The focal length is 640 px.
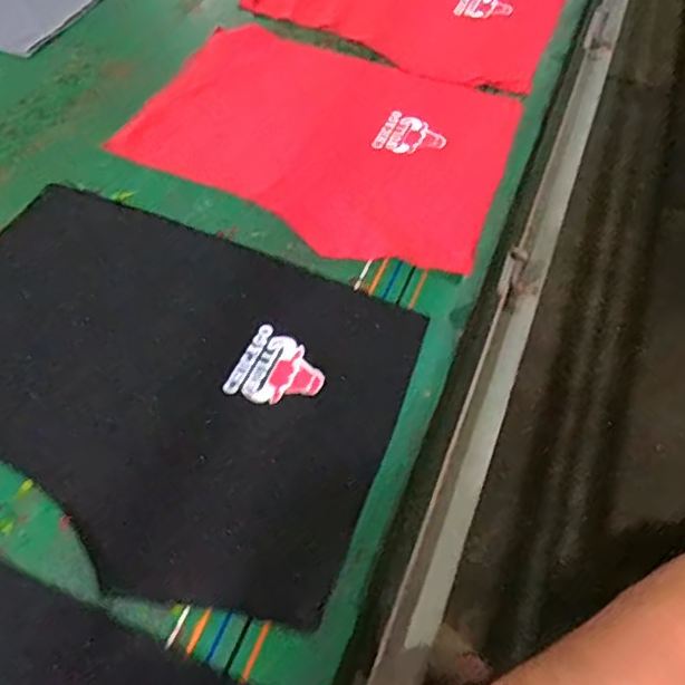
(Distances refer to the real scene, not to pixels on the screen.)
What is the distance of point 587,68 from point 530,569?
0.76 meters

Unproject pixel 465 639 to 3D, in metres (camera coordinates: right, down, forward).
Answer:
(0.096, 0.231, 0.500)

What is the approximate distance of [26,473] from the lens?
1.837ft

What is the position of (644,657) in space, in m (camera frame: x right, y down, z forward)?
(0.160, 0.167, 0.341)

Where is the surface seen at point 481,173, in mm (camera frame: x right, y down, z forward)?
(175, -213, 811)

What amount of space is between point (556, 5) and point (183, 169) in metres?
0.72

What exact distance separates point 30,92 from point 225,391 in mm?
556

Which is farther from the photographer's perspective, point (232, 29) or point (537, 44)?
point (537, 44)

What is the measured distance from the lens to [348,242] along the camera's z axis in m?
0.72

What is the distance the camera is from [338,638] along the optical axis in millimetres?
509

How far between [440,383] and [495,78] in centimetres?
69.9

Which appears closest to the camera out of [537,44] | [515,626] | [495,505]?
[515,626]

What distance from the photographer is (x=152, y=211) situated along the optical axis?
743 mm

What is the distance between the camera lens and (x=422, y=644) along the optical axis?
500 millimetres

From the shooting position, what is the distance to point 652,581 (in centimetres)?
36.5

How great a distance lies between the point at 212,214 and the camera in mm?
742

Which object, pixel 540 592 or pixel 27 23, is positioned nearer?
pixel 540 592

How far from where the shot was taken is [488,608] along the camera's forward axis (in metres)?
0.51

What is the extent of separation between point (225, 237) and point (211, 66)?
12.37 inches

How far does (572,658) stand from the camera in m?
0.34

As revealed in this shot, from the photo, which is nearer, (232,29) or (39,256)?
(39,256)

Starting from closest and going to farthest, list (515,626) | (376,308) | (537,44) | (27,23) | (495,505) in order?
(515,626) < (495,505) < (376,308) < (27,23) < (537,44)

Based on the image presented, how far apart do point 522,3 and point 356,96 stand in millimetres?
431
